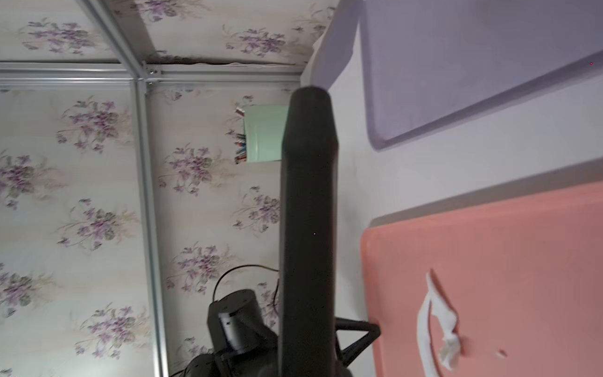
1. What's the distance to point <20, 182> from the camera position? Reply in plain English.
Around 0.690m.
2. what depth is point <422, 65> at
Reply in plain English.
Close to 0.314m.
3. Guess how far point <22, 204> is from the lens. Reply in plain English.
0.689m, roughly.
4. What's the distance from my viewpoint to point <375, 126>? Reply in plain English.
About 0.413m.
5. Point <62, 326> vs point <354, 20>: is the first one farther from the camera? Answer yes or no.
Yes.
6. depth of point <595, 142>
Reply in plain English.
It's roughly 0.171m from the lens.
7. Can you estimate how far point <22, 204> is from point <375, 126>? Reply in plain English.
They're about 0.772m apart.
